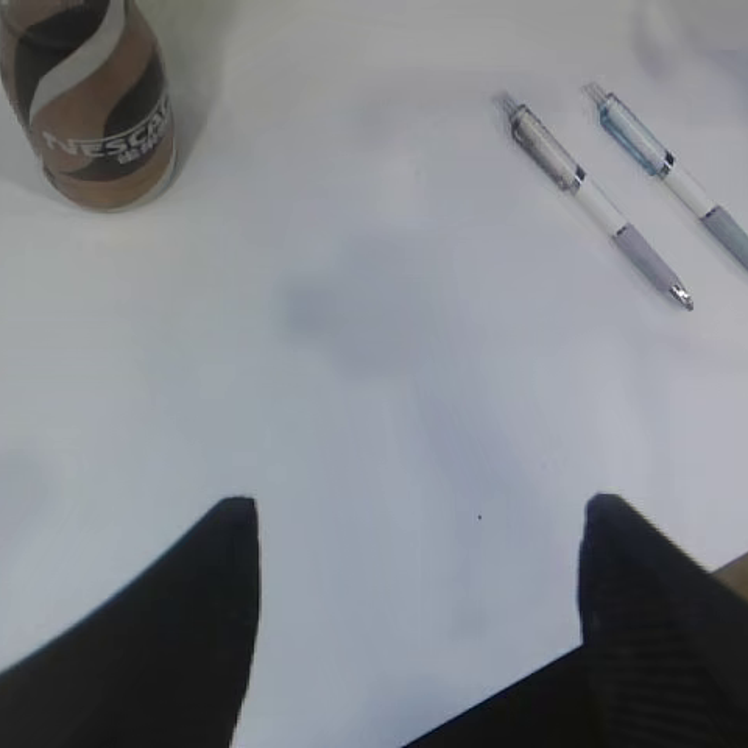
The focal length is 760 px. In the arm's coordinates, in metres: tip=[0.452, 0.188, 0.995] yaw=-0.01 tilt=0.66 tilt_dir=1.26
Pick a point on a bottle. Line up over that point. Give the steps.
Bottle: pixel (80, 61)
Spot straight below the gripper: (294, 551)
Offset right in the picture ≈ -0.087 m
Offset up in the picture ≈ 0.154 m
Picture right, in the arm's axes = (cos(yaw), sin(yaw)) = (cos(-0.01), sin(-0.01)) = (1.000, -0.010)
Picture up, in the arm's axes = (-sin(yaw), cos(yaw)) = (0.010, 1.000)
Move = offset right * picture right + offset up * picture up = -0.087 * (1.000, -0.010) + 0.154 * (0.010, 1.000) = (-0.085, 0.155) m
New position = tip + move = (0.452, 0.188) + (-0.085, 0.155) = (0.367, 0.343) m
Distance to move = sqrt((-0.085)^2 + 0.155^2) = 0.177 m
Already lined up (within 0.02 m)? 0.177 >= 0.02, so no
